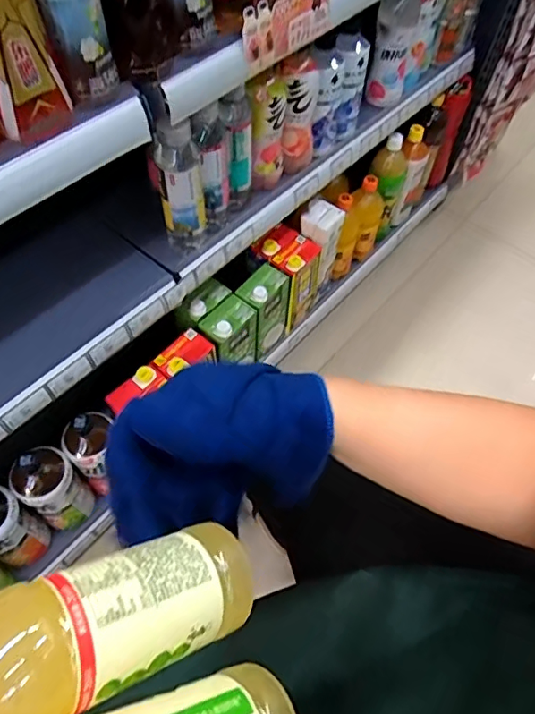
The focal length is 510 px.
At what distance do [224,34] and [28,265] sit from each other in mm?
634

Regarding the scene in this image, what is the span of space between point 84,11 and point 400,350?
1.696 m

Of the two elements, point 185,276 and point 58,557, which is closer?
point 185,276

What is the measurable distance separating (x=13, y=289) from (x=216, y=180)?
53.8 centimetres

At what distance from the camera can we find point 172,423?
31.1 cm

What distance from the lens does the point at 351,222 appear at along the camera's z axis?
3.625 feet

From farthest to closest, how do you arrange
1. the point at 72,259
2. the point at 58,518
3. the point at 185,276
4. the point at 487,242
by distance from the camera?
the point at 487,242
the point at 72,259
the point at 58,518
the point at 185,276

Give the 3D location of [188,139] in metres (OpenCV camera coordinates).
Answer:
(-0.095, -0.260, 0.610)

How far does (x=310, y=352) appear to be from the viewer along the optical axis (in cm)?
197.5

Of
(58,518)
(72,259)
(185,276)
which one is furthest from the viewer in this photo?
(72,259)

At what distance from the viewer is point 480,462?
0.320 m

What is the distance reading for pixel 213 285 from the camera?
0.912 m

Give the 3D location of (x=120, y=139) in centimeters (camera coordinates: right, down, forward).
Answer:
(-14.9, -22.0, 51.7)

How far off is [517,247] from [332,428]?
141.7 centimetres

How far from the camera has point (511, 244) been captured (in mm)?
1508

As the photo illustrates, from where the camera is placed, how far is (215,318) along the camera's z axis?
90.2 centimetres

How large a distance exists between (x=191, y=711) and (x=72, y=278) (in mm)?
940

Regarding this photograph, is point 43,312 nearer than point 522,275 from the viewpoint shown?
Yes

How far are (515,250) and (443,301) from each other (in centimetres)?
31.2

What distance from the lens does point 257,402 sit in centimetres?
32.7

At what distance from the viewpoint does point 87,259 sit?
1035 millimetres

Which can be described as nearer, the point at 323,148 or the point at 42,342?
the point at 323,148

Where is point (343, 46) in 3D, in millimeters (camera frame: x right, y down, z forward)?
(119, -485, 797)
